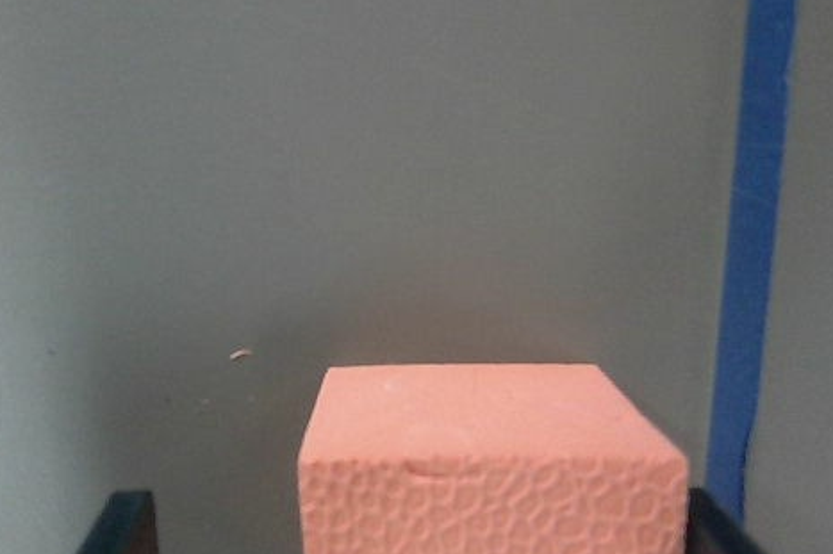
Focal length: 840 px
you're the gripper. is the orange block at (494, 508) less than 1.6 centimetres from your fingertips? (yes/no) No
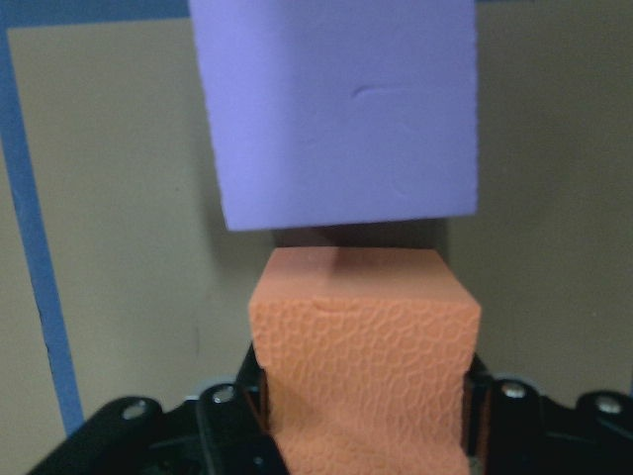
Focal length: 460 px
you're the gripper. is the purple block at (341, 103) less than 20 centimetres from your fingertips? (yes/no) Yes
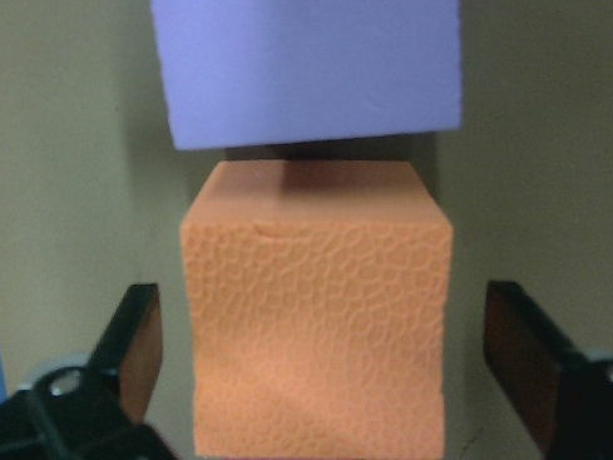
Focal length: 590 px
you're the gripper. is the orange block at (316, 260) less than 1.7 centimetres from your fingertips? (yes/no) No
